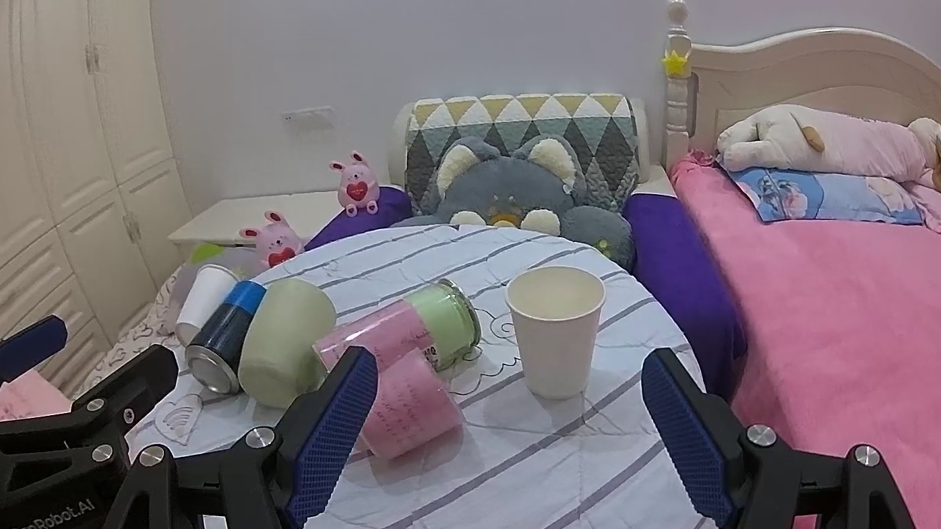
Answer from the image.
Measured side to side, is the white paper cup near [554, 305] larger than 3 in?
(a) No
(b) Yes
a
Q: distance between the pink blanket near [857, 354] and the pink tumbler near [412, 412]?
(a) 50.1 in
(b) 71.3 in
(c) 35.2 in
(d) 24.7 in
d
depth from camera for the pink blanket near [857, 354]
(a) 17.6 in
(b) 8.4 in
a
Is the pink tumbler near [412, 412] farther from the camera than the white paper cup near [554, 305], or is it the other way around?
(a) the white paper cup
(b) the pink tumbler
a
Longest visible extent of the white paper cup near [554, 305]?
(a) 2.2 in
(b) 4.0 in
b
